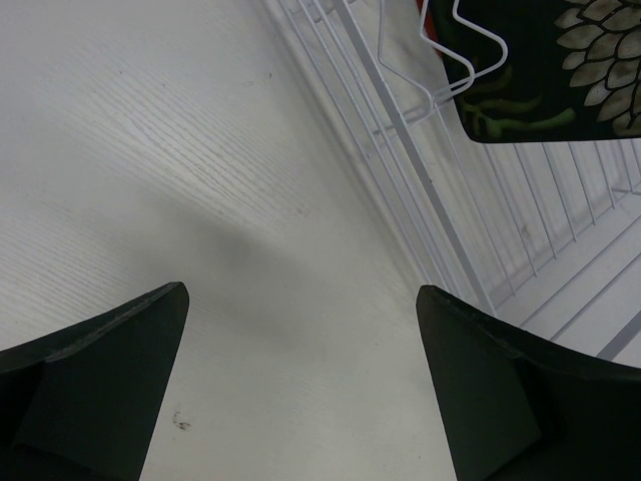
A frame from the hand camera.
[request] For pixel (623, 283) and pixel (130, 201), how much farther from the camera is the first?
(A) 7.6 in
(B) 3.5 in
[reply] A
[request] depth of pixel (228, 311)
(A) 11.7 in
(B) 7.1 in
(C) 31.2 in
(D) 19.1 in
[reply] A
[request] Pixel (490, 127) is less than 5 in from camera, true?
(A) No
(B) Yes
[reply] A
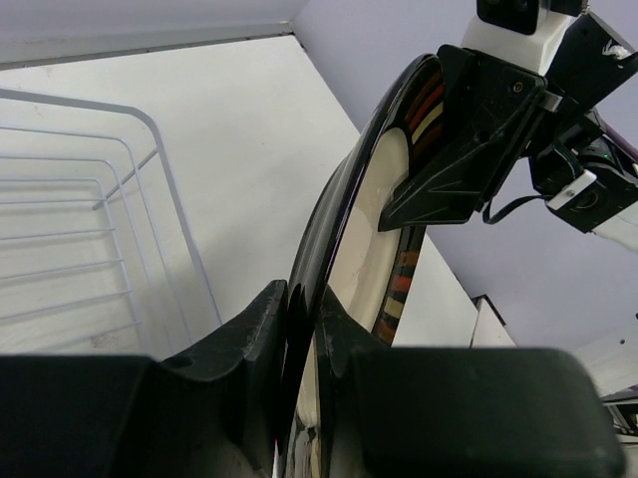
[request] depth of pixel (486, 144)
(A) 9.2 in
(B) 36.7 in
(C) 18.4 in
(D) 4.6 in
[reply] A
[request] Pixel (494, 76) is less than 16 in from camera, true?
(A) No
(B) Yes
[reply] B
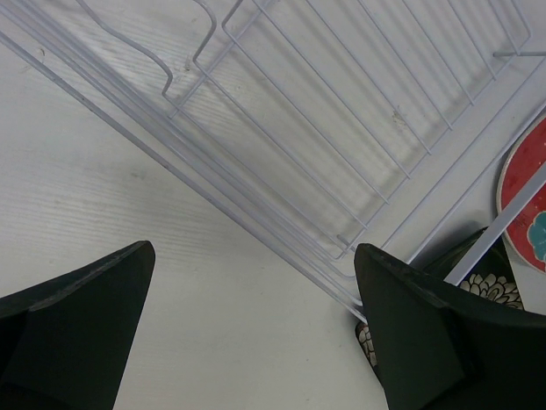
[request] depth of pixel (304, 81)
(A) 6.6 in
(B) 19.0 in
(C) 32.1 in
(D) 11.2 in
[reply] D
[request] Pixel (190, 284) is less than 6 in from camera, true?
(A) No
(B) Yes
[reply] A
